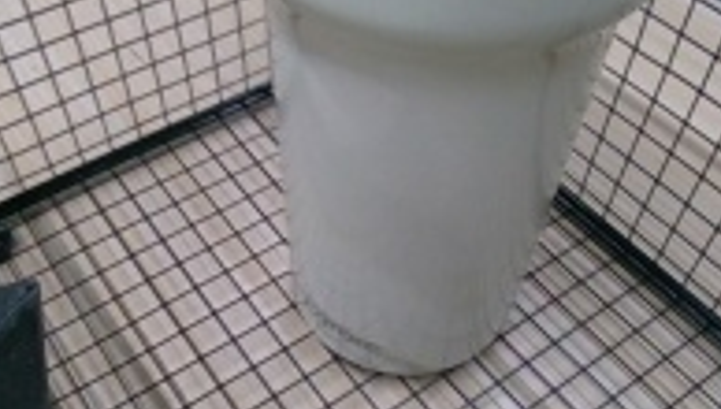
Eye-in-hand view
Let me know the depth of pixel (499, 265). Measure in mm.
226 millimetres
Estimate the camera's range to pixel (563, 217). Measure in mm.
322 millimetres
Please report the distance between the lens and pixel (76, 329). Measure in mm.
276 millimetres
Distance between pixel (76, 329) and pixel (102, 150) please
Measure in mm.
88 millimetres
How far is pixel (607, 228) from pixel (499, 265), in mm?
99 millimetres
